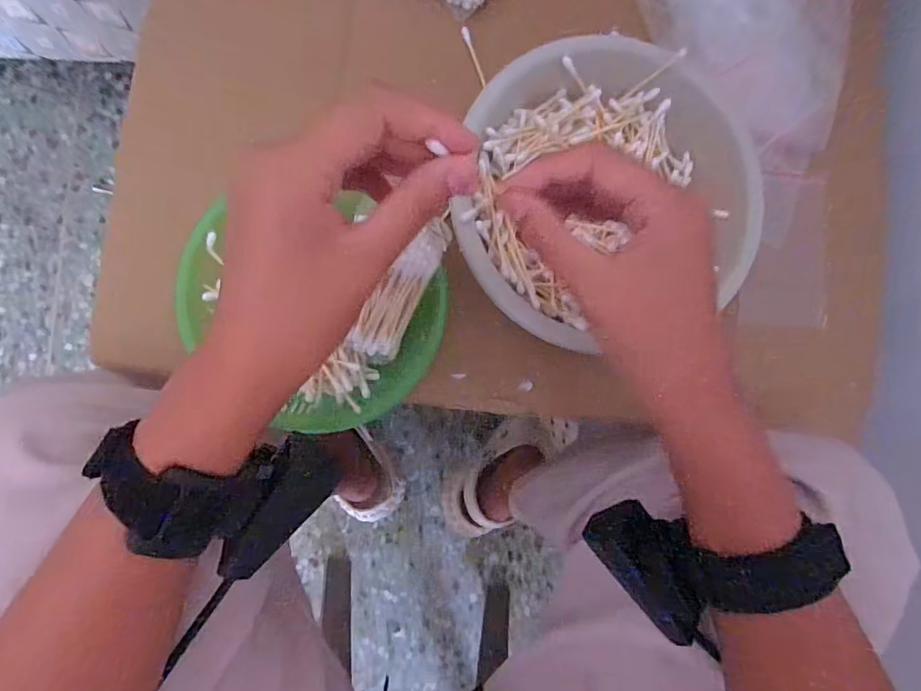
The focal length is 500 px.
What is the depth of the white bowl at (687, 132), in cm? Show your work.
Opposite edges: (596, 34), (596, 354)
Actual size: about 21.3 cm
Size in the image = 354 - 34 = 320 px
Distance = focal length * actual size / size in the image = 500 * 21.3 / 320 = 33.3 cm
